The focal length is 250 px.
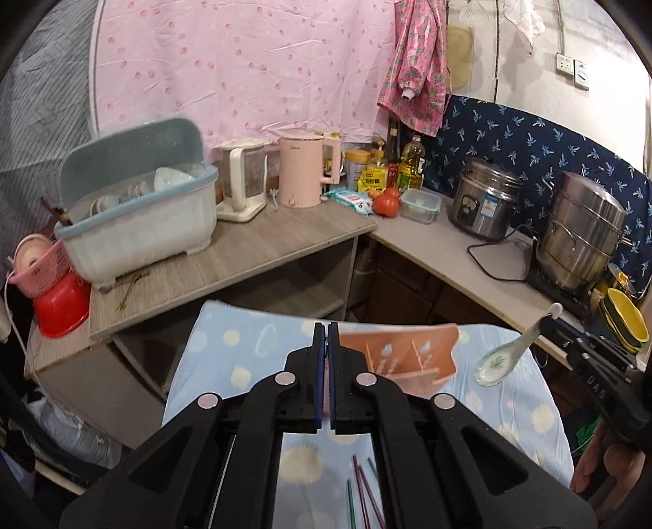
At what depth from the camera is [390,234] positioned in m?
0.76

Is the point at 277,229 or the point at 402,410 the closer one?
the point at 402,410

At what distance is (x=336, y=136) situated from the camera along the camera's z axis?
3.050 ft

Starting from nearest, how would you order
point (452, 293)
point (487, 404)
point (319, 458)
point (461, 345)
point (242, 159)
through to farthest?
1. point (319, 458)
2. point (487, 404)
3. point (461, 345)
4. point (242, 159)
5. point (452, 293)

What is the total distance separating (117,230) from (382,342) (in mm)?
518

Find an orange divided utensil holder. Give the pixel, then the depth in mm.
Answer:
(408, 353), 321 mm

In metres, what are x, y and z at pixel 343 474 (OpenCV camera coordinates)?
(0.023, 0.289, 0.255)

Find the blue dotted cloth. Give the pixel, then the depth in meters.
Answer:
[228, 358], 0.391 meters

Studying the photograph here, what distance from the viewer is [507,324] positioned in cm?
50.3

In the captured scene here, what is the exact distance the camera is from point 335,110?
89.1 cm

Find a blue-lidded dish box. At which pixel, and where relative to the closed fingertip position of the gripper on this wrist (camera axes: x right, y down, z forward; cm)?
(138, 228), offset (-38.1, -10.9, 27.0)

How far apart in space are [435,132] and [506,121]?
349 mm

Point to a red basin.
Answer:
[61, 305]

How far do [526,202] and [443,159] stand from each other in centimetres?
46.2

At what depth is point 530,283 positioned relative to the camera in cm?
57.5

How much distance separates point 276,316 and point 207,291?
15.2 cm

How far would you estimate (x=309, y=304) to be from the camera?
94.0cm

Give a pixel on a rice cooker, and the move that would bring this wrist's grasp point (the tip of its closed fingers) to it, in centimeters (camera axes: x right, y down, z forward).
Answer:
(484,204), offset (53.2, -23.9, 57.6)

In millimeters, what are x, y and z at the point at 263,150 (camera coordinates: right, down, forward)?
(-188, -337, 671)

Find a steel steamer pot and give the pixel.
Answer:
(578, 236)

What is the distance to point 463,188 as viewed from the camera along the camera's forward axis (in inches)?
30.00

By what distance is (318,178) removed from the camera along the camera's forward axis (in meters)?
0.77

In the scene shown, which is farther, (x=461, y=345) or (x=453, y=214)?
(x=453, y=214)
